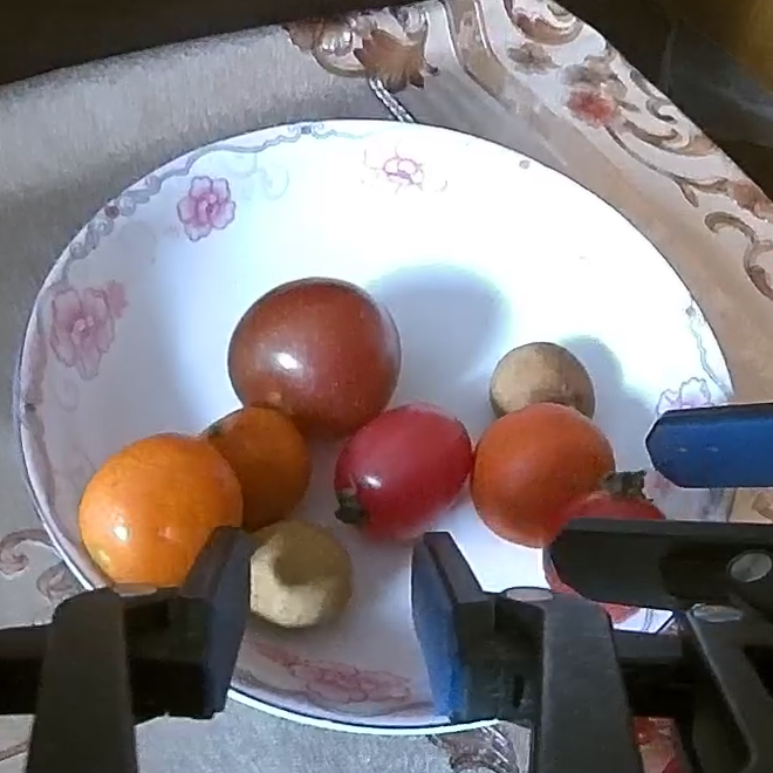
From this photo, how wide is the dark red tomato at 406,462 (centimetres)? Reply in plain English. To grasp the dark red tomato at 406,462, the gripper must open about 2.8 cm.
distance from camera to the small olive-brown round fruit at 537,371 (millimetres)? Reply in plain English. From where the picture was taken, the small olive-brown round fruit at 537,371 is about 221 mm away.
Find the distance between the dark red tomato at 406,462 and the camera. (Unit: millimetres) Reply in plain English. The estimated depth of the dark red tomato at 406,462 from the camera is 198 mm.
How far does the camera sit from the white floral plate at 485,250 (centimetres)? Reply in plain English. From the lens, the white floral plate at 485,250 is about 26.6 cm away.
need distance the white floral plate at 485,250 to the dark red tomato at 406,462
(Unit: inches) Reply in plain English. A straight line from the white floral plate at 485,250 to the dark red tomato at 406,462 would be 3.7 in long.
